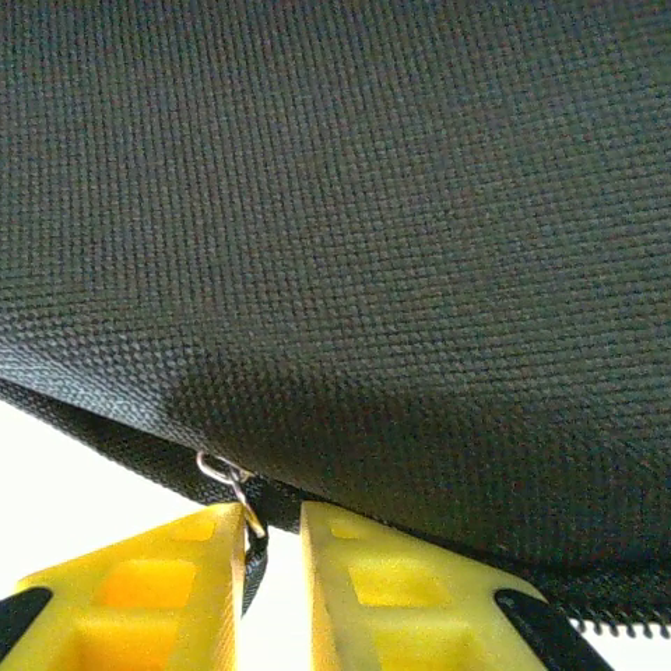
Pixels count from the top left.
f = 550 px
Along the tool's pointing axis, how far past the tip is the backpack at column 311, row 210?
1.0 cm

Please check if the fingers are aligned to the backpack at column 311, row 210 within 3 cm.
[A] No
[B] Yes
[A]

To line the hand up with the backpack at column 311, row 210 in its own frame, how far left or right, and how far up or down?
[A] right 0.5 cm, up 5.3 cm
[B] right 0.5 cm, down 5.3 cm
[A]

